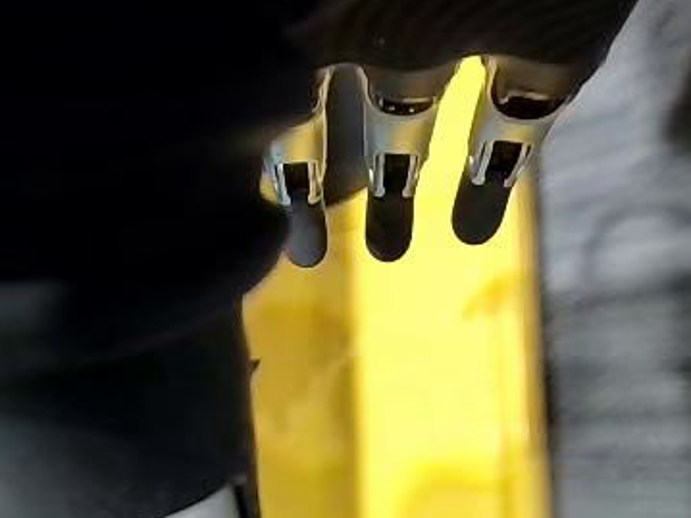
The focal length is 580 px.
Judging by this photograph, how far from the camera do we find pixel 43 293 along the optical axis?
52 mm

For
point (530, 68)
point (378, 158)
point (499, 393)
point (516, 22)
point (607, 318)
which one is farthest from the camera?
point (607, 318)

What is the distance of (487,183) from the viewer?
0.487 feet

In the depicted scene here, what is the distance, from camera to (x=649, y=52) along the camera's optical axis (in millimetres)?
608

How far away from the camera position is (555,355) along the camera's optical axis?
0.61 metres

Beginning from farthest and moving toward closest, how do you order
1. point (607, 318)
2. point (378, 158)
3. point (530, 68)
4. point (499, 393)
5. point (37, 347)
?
point (607, 318)
point (499, 393)
point (378, 158)
point (530, 68)
point (37, 347)

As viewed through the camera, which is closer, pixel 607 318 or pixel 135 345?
pixel 135 345

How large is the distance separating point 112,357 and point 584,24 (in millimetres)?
70

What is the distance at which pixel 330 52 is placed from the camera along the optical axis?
0.07 meters

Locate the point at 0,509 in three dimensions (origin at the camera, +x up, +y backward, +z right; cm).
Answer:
(-2.7, -6.0, -3.8)

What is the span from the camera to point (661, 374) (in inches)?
21.71

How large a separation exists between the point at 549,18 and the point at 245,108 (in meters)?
0.04

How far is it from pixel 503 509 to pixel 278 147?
0.38m

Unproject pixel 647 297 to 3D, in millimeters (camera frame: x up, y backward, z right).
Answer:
(-38, -571, 299)

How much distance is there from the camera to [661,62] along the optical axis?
1.968 feet

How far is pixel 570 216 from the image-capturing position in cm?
62.7

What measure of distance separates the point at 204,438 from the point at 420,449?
0.43 m

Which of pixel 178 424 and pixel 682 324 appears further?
pixel 682 324

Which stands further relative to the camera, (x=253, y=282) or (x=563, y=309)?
(x=563, y=309)

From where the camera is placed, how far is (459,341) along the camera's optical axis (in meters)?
0.46

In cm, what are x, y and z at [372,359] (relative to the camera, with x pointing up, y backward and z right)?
(-8.8, -50.4, 2.3)

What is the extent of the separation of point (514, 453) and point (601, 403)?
0.645 feet

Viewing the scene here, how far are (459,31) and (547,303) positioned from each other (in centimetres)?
59.2
